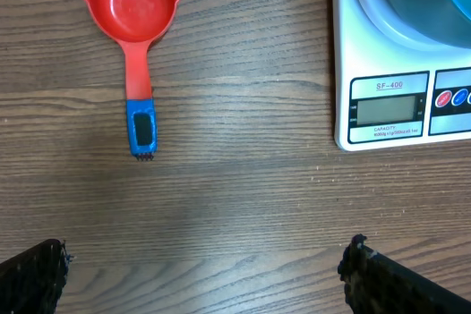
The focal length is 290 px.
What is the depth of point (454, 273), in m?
0.290
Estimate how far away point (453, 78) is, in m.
0.240
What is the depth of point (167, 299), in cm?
27.2
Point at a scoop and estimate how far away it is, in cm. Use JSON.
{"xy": [132, 14], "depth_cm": 23.0}
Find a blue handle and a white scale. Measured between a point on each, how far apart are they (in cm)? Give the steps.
Blue handle: at (141, 113), depth ≈ 23.1 cm
White scale: at (415, 82), depth ≈ 23.8 cm
Gap across the image ≈ 22.6 cm
Depth gap = 23.8 − 23.1 = 0.7 cm
Straight-line distance = √(gap across the image² + depth gap²) = √(22.6² + 0.7²) = 22.6 cm
